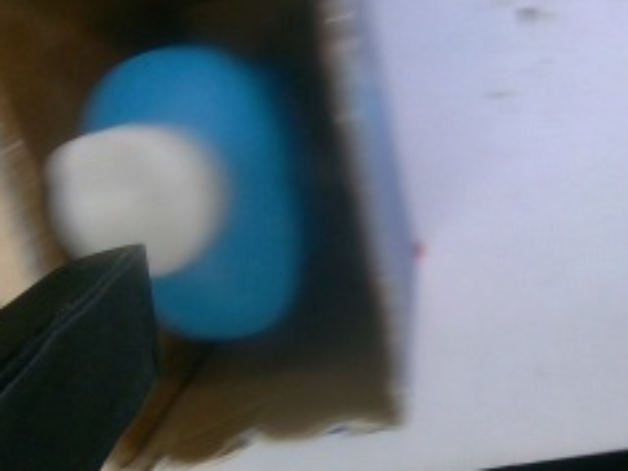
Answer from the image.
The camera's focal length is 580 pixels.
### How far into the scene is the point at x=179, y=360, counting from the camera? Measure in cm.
About 23.5 centimeters

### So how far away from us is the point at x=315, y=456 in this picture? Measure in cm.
About 36.1 centimeters

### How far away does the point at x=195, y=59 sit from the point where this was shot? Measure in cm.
About 15.1 centimeters

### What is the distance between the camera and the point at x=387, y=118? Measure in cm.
About 30.1 centimeters

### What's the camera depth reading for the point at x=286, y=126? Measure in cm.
About 15.9 centimeters

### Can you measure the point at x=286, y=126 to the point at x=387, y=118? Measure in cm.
About 15.3 centimeters

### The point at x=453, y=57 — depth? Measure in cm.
About 28.8 centimeters

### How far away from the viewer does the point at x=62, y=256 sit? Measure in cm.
About 17.7 centimeters

